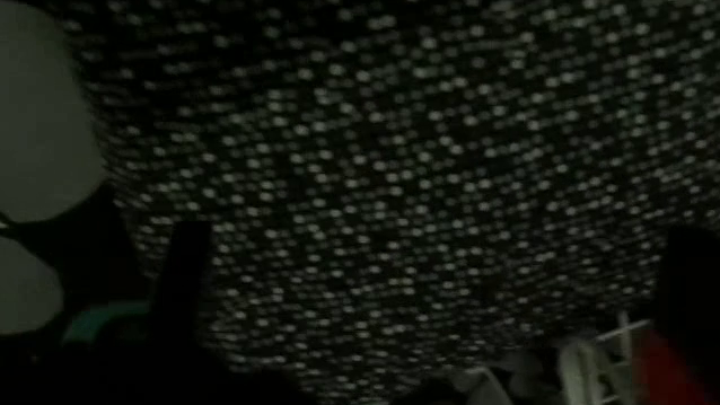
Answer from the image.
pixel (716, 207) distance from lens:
41.4 cm
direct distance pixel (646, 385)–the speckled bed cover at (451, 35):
26.8 cm
